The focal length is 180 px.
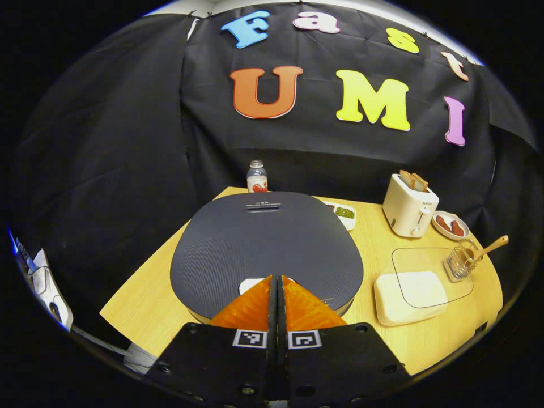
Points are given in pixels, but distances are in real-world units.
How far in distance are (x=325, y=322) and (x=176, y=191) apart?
33.88 inches

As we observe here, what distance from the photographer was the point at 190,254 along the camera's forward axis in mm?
171

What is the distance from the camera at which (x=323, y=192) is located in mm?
791

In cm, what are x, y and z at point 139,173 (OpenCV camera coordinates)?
(-55.1, -14.5, 58.6)

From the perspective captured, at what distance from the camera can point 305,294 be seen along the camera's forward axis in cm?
10.9

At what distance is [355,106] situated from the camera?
57.7 centimetres

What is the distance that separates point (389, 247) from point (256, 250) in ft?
1.365

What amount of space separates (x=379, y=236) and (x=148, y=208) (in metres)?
0.897

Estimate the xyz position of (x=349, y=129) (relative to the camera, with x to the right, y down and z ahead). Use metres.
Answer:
(0.309, -0.349, 0.632)

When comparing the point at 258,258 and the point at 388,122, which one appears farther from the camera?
the point at 388,122

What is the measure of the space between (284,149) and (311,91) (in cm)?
30.7

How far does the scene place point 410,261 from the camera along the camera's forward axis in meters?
0.313

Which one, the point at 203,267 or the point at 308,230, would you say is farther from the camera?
the point at 308,230

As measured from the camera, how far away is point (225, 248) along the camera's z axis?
0.588 feet

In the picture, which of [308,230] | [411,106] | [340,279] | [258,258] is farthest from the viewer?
[411,106]

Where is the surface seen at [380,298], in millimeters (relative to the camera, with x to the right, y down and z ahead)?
(191, 193, 239)

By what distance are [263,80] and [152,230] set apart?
886mm

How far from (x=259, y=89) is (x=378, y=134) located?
537 millimetres

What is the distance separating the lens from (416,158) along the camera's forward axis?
1.942 feet

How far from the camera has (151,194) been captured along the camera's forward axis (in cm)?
66.4

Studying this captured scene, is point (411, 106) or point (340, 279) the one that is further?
point (411, 106)

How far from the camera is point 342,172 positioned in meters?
0.723

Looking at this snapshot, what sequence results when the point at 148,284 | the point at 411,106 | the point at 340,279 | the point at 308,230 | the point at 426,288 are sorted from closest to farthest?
1. the point at 340,279
2. the point at 308,230
3. the point at 426,288
4. the point at 148,284
5. the point at 411,106
